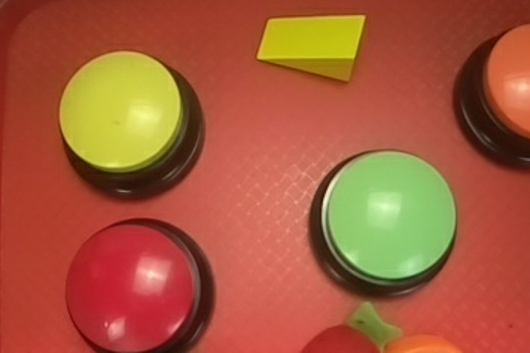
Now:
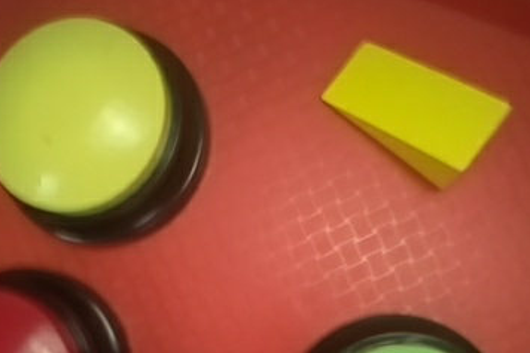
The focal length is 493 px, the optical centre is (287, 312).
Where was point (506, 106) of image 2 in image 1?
[363, 17]
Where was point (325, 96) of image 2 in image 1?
[258, 56]
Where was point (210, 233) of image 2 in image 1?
[223, 160]
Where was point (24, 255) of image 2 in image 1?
[108, 223]
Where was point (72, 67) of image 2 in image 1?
[111, 82]
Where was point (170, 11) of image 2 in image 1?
[143, 44]
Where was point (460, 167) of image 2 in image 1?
[352, 57]
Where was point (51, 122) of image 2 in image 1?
[112, 116]
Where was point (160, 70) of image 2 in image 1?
[163, 68]
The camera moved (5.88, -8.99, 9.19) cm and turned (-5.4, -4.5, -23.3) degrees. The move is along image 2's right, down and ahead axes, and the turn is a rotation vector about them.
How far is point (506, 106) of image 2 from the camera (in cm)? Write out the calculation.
In image 1: (363, 17)
Lens distortion: too large to triangulate
Depth by eye ≈ 16.0 cm
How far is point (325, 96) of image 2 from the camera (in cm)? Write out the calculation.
In image 1: (258, 56)
Lens distortion: small
Without the rotation = (258, 56) rotated by (5.4, 4.5, 23.3) degrees = (415, 11)
Parallax in x = 415 − 325 = 90 px
Pixels from centre = 415 − 287 = 128 px
Depth = (focal length × move right − pixels from centre × move ahead) ÷ parallax = (493 × 5.88 − 128 × 9.19) ÷ 90 = (2898.84 − 1176.32) ÷ 90 = 1722.52 ÷ 90 = 19.1 cm
